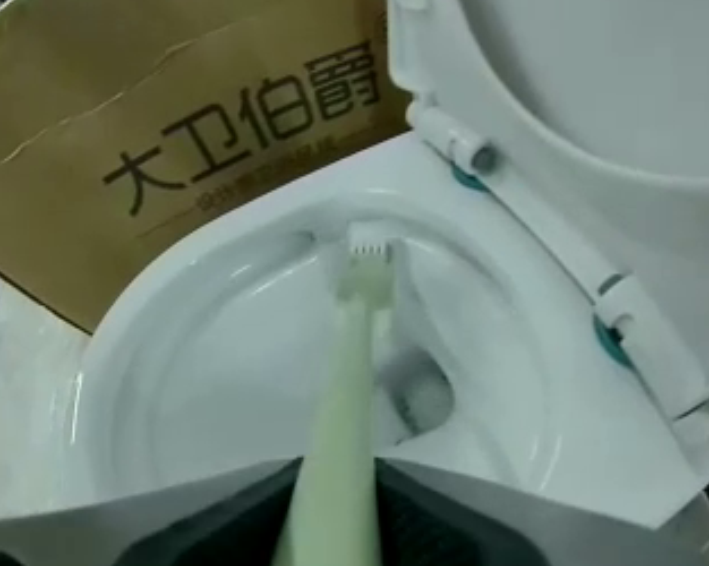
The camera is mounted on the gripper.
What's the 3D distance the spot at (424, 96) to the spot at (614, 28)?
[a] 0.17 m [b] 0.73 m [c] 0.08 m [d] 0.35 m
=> a
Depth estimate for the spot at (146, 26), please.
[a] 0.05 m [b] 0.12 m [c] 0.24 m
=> c
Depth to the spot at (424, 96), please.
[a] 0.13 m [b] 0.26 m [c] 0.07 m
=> b
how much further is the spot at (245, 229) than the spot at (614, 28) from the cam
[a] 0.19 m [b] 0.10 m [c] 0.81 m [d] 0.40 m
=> a
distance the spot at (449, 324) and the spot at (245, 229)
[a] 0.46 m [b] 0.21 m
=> b
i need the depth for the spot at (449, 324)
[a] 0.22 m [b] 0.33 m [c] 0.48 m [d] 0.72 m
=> b
